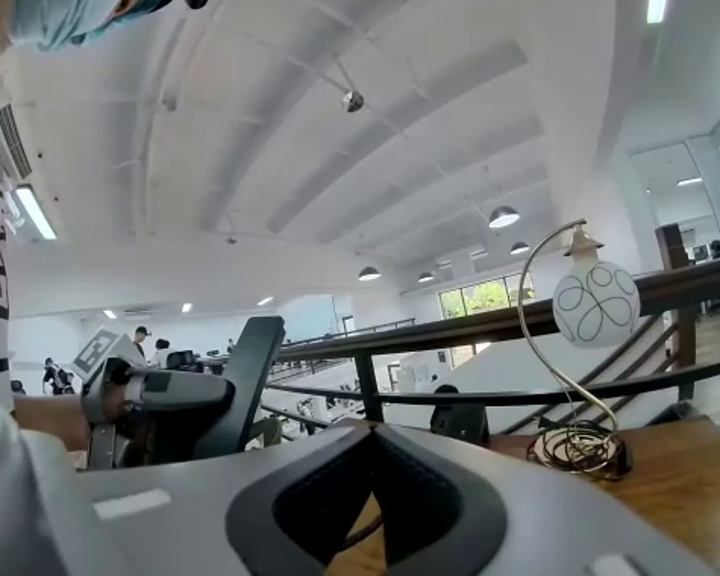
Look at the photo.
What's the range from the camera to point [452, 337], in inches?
24.1in.
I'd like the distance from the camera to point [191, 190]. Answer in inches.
137.6in.
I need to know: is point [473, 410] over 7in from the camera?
Yes.
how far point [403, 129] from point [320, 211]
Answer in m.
2.638m.
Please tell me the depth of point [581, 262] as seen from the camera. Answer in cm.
26.6cm.
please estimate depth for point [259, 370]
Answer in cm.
18.5cm.
